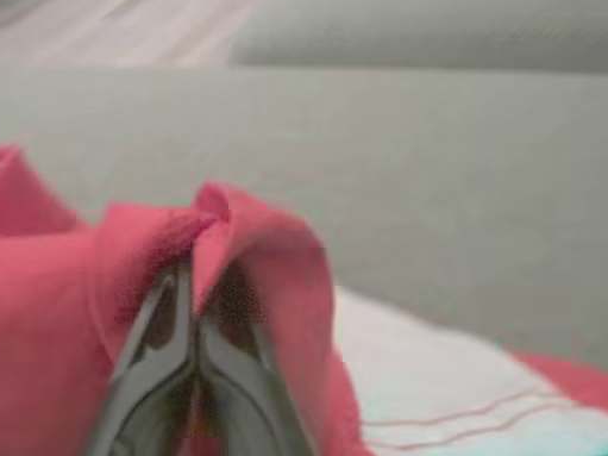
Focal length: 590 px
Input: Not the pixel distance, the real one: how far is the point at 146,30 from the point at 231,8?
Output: 26 cm
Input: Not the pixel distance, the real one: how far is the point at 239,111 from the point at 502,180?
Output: 17 cm
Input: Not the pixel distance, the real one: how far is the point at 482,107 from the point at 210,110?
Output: 17 cm
